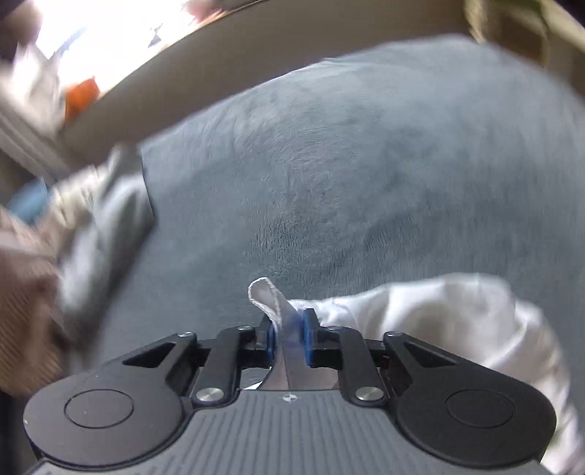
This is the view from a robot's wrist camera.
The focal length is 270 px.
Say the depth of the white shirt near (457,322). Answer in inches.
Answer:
About 6.7 in from the camera.
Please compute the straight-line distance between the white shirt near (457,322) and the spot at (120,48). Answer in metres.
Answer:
The distance is about 2.119 m.
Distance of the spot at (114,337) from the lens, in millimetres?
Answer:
The depth is 291 mm.
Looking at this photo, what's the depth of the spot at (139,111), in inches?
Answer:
The spot at (139,111) sits about 39.3 in away.
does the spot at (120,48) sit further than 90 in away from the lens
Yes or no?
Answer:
No.
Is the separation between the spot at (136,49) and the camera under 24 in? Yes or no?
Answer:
No.
